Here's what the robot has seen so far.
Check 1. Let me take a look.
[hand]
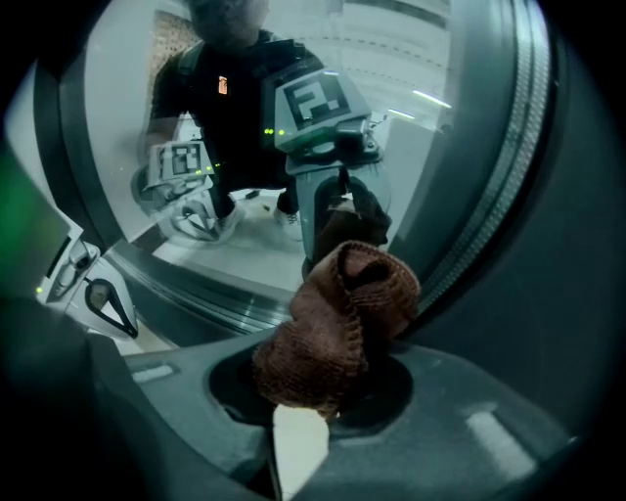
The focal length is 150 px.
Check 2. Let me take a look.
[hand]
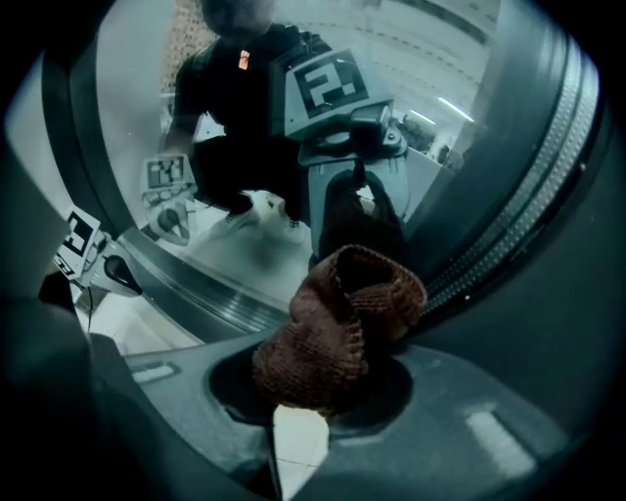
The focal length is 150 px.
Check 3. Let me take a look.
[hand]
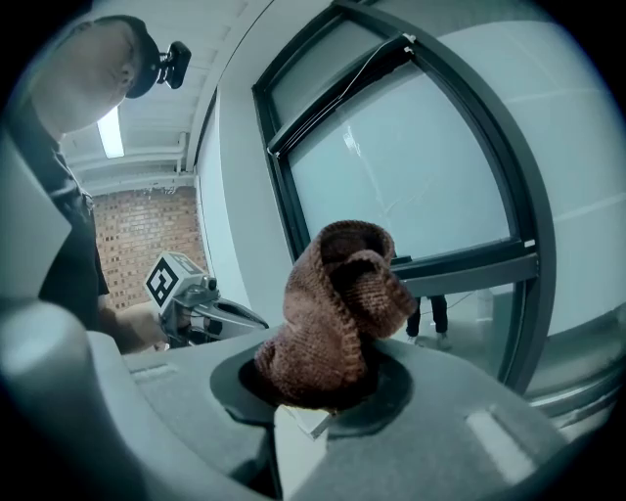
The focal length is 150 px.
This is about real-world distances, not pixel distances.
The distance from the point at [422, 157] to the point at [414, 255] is 344 millimeters.
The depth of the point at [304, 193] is 783 millimeters.
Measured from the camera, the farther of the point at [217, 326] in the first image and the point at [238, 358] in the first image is the point at [217, 326] in the first image.
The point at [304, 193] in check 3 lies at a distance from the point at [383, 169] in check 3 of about 428 millimeters.
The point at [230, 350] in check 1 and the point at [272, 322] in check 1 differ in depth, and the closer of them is the point at [230, 350] in check 1.
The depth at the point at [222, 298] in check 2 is 338 millimeters.
